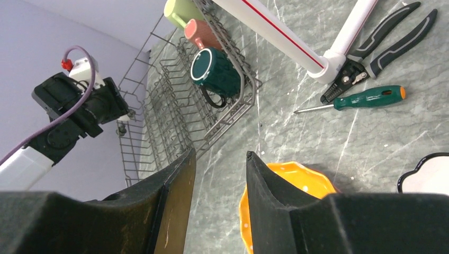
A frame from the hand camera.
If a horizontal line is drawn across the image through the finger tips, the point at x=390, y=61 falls above it.
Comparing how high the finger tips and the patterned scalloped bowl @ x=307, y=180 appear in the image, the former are higher.
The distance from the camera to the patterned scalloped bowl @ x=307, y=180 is 13.3in.
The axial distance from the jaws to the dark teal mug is 11.2in.
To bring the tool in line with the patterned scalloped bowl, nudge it right.
